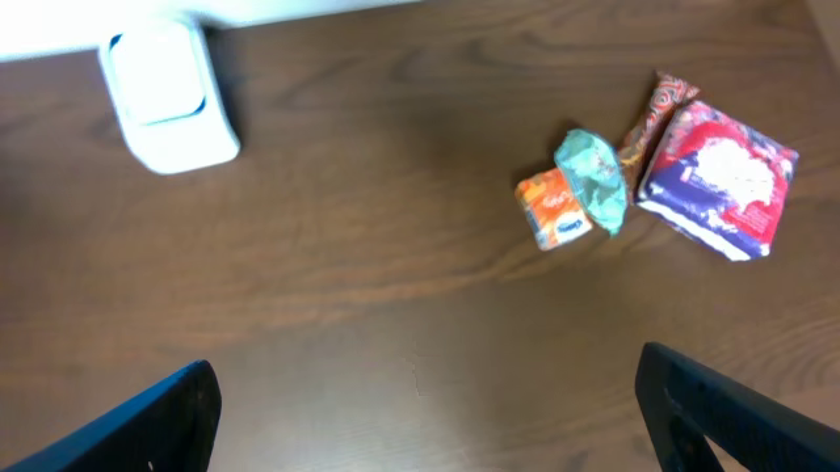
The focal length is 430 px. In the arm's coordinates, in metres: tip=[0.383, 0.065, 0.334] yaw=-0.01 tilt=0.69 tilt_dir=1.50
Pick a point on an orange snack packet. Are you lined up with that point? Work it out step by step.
Orange snack packet: at (558, 220)
Going straight down, the gripper lands at: (398, 358)
Gap right in the image ≈ 0.163 m
Gap up in the image ≈ 0.139 m
Image right, in the arm's axes = (cos(yaw), sin(yaw)) = (cos(-0.01), sin(-0.01)) = (1.000, -0.010)
Image up, in the arm's axes = (-sin(yaw), cos(yaw)) = (0.010, 1.000)
Move = gap right · image right + gap up · image up = 0.163 · (1.000, -0.010) + 0.139 · (0.010, 1.000) = (0.164, 0.137) m
Target = tip + move = (0.383, 0.065) + (0.164, 0.137) = (0.547, 0.202) m
Distance to move = √(0.164² + 0.137²) = 0.214 m
Lined up (within 0.02 m)? 0.214 ≥ 0.02, so no
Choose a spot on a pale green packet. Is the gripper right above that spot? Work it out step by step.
Pale green packet: at (584, 156)
Going straight down, the gripper lands at: (398, 358)
Gap right in the image ≈ 0.186 m
Gap up in the image ≈ 0.201 m
Image right, in the arm's axes = (cos(yaw), sin(yaw)) = (cos(-0.01), sin(-0.01)) = (1.000, -0.010)
Image up, in the arm's axes = (-sin(yaw), cos(yaw)) = (0.010, 1.000)
Move = gap right · image right + gap up · image up = 0.186 · (1.000, -0.010) + 0.201 · (0.010, 1.000) = (0.188, 0.199) m
Target = tip + move = (0.383, 0.065) + (0.188, 0.199) = (0.571, 0.264) m
Distance to move = √(0.188² + 0.199²) = 0.274 m
Lined up (within 0.02 m)? 0.274 ≥ 0.02, so no
